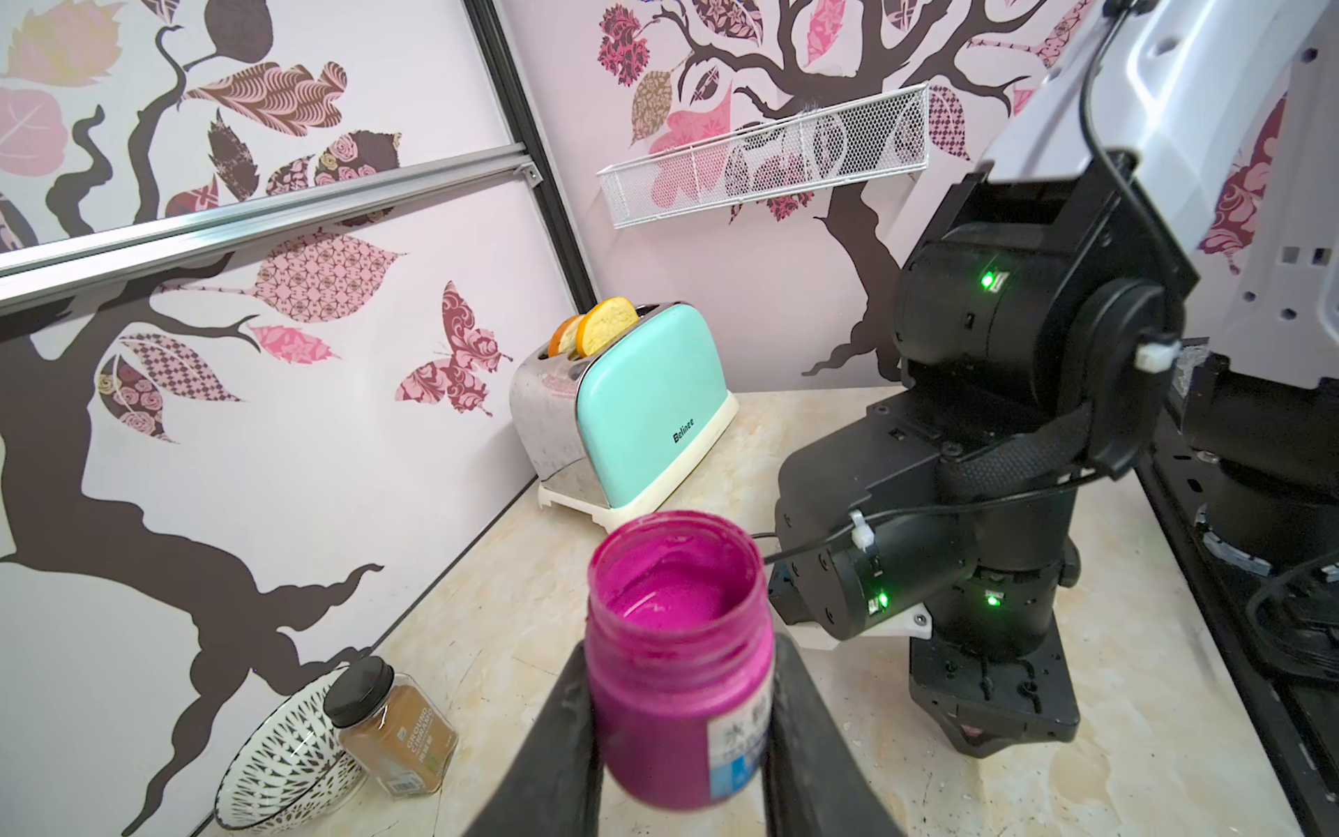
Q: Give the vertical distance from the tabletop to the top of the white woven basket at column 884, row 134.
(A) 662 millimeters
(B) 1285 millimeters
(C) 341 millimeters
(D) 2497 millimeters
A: C
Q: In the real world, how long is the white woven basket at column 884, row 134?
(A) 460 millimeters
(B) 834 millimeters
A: A
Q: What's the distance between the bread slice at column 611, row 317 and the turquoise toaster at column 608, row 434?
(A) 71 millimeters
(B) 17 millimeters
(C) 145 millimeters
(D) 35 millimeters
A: C
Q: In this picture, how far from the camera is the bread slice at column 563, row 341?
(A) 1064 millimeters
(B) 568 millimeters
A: B
